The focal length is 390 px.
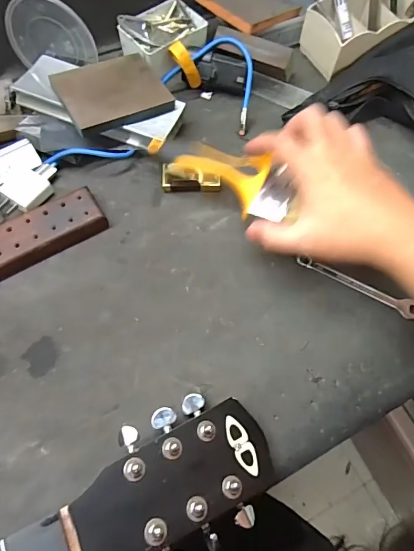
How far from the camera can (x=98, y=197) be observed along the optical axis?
0.46 meters

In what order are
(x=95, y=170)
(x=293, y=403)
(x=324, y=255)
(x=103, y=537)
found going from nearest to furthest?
(x=103, y=537), (x=324, y=255), (x=293, y=403), (x=95, y=170)

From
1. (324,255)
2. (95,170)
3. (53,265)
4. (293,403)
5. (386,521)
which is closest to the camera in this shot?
(324,255)

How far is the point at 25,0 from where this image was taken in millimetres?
431

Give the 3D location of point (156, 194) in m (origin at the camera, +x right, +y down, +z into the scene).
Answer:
(-0.060, -0.097, 0.463)

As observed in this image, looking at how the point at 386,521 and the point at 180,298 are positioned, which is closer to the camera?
the point at 180,298

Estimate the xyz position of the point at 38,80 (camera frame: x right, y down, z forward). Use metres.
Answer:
(-0.207, -0.240, 0.462)

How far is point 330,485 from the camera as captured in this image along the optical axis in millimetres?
1043

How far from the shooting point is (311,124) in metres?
0.36

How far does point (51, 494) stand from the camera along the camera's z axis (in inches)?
13.84

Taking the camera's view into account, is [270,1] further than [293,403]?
Yes

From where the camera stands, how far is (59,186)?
1.503ft

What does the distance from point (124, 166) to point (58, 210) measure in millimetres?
102

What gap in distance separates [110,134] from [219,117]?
14.3 cm

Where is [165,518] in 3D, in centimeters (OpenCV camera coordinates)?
(-3.0, 17.8, 30.0)

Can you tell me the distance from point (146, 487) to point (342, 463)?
0.91 meters

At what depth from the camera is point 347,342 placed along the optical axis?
40.5cm

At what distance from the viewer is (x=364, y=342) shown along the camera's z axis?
0.41 meters

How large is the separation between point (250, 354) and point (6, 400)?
0.773 ft

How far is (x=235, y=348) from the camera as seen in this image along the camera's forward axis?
1.312 feet

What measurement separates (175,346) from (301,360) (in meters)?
0.13

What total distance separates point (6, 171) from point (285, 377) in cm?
38.8

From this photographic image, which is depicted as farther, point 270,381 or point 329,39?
point 329,39
